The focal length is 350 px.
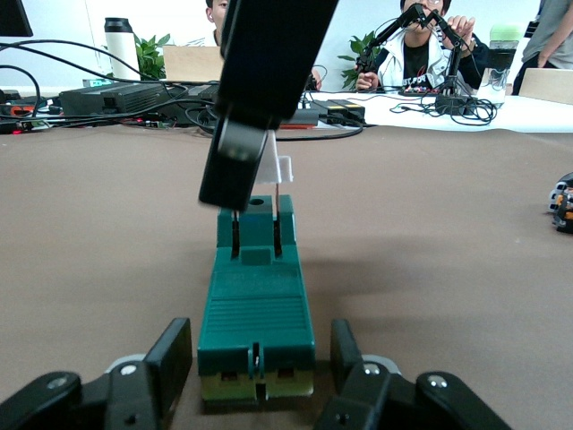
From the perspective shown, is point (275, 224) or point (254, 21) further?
point (275, 224)

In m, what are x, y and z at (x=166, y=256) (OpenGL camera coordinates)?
(-0.082, -0.025, -0.233)

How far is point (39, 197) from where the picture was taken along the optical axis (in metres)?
0.322

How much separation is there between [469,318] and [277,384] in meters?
0.112

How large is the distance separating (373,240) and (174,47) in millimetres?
1031

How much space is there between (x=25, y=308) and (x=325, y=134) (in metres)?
0.473

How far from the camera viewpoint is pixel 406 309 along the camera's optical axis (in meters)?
0.188

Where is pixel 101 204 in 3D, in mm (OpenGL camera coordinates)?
(-168, 13, -309)

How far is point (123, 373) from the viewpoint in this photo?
0.361ft

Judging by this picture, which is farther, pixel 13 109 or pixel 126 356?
pixel 13 109

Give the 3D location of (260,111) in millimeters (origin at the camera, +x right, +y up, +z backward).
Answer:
(-11, 42, -135)

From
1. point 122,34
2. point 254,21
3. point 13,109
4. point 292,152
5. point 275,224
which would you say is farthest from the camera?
point 122,34

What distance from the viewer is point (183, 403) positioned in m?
0.136

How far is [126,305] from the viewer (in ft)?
0.615

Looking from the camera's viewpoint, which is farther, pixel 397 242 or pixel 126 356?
pixel 397 242

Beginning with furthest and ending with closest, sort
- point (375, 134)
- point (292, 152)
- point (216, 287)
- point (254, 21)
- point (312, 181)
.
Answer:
point (375, 134)
point (292, 152)
point (312, 181)
point (216, 287)
point (254, 21)

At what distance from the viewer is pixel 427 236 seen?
10.41 inches

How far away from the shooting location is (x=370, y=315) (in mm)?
183

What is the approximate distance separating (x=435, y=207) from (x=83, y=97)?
0.645 metres

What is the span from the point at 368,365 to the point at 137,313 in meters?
0.127

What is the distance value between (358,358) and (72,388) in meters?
0.091

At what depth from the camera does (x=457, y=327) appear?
17.6 cm

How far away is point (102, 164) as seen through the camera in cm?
41.6
